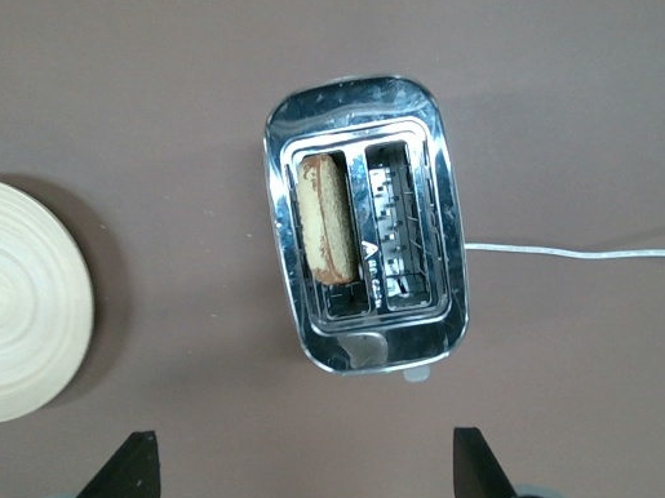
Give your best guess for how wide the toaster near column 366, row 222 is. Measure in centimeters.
Around 15.4 cm, I'd say.
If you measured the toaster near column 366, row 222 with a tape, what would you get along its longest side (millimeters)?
Looks like 247 mm.
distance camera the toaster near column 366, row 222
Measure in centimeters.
Estimated at 41.8 cm.
